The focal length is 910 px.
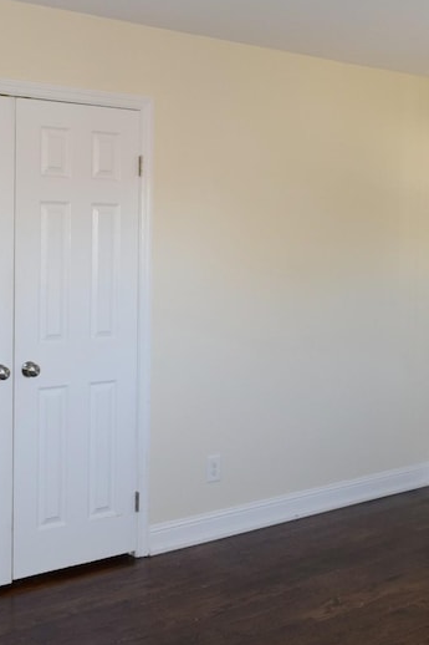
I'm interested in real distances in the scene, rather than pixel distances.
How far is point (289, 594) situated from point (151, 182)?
1.90m

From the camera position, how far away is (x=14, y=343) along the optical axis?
384cm

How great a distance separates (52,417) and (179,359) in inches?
27.0

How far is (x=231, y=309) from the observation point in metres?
4.52

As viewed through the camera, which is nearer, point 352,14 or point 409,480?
point 352,14

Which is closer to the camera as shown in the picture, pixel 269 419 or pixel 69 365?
pixel 69 365

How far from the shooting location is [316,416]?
4950 millimetres

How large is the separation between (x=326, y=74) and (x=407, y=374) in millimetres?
1818

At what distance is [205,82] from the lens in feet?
14.1

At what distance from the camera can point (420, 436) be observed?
18.0 feet

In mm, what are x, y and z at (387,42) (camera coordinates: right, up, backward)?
(824, 1332, -4256)

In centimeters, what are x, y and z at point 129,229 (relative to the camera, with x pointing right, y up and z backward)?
(-38, 42, -411)

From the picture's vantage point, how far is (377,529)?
4721 millimetres

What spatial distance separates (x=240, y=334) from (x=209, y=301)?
0.26m

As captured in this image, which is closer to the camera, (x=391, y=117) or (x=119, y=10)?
(x=119, y=10)

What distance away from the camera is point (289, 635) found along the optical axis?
139 inches

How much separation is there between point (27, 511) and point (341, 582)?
1388mm

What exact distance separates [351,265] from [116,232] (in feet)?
5.01

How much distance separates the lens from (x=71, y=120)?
12.8 ft

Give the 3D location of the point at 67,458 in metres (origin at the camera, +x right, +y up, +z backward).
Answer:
(-0.64, -0.59, -4.05)

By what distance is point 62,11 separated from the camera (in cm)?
381
